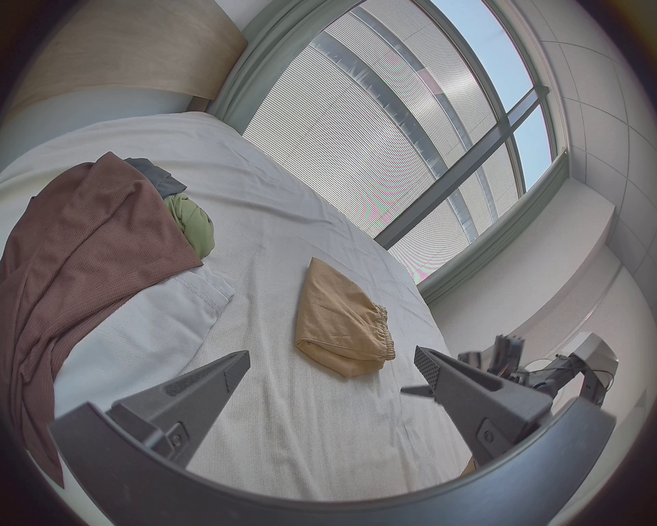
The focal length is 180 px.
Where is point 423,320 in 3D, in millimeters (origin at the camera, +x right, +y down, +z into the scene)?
(546, 326, 923)

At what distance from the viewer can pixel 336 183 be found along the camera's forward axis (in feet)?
3.877

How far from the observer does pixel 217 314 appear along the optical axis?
21.4cm

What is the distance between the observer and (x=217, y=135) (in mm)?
592

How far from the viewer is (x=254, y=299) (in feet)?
0.951

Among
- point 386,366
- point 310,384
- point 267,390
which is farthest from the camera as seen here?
point 386,366

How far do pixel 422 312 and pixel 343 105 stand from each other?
1385mm

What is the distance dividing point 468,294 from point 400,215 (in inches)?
48.75

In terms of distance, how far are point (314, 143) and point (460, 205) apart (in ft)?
4.307

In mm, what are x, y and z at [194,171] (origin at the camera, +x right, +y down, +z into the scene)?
(-344, -238, 358)

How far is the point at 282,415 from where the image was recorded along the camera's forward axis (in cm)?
19.2

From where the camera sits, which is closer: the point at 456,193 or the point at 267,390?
the point at 267,390

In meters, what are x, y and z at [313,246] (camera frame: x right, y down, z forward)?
(-0.045, -0.054, 0.562)

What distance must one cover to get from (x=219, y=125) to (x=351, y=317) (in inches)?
41.71

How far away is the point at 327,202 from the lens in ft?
3.576

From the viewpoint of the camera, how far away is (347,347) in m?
0.316

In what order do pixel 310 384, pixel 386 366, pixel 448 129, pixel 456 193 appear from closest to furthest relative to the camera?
pixel 310 384 < pixel 386 366 < pixel 448 129 < pixel 456 193

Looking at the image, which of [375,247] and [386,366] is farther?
[375,247]

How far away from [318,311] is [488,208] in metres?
1.997

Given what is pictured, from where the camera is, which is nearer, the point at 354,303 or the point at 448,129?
the point at 354,303

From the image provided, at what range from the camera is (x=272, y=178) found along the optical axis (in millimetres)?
711

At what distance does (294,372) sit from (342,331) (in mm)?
117

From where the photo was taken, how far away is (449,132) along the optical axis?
1001 mm
